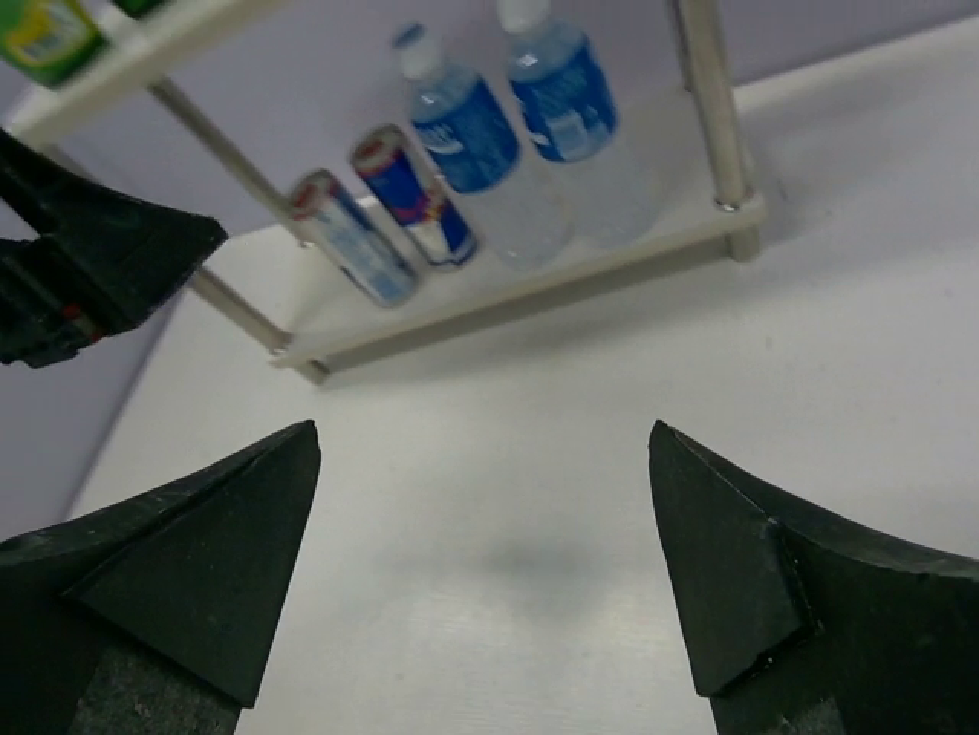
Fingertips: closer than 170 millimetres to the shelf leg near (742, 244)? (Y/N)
N
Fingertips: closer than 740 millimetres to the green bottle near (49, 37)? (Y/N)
Y
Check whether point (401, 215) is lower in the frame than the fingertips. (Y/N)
N
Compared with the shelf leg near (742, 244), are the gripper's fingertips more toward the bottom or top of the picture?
bottom
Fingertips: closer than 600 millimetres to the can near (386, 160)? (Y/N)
Y
